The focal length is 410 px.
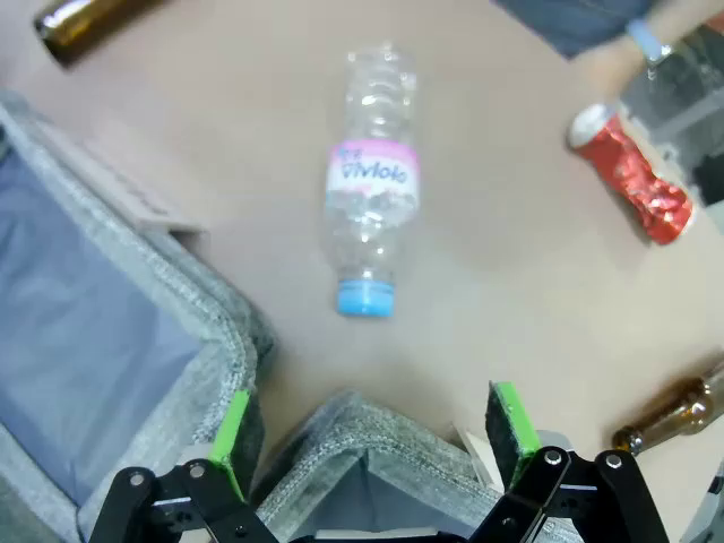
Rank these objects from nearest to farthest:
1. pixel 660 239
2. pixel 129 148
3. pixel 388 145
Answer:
pixel 388 145
pixel 129 148
pixel 660 239

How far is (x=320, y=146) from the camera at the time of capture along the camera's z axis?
268 mm

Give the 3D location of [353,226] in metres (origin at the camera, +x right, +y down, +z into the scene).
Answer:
(-0.005, -0.029, 0.224)

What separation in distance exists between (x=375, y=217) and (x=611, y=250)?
20.5 cm

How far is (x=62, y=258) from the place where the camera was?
0.22 m

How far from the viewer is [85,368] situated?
214 millimetres

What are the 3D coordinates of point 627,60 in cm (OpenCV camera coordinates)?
(28.5, -23.7, 33.4)

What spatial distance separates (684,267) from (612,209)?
0.10m

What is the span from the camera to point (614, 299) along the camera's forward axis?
28.4cm

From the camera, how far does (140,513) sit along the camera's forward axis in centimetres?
7.4

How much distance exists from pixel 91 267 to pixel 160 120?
0.11m

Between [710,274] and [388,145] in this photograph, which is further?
[710,274]

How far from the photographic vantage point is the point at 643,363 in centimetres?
28.0

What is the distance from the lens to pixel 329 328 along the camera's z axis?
0.25 m

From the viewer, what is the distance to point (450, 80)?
0.29m

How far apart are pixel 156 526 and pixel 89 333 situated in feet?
0.61

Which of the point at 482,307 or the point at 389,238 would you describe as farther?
the point at 482,307

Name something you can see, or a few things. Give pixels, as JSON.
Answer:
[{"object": "clear plastic bottle", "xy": [373, 187]}]
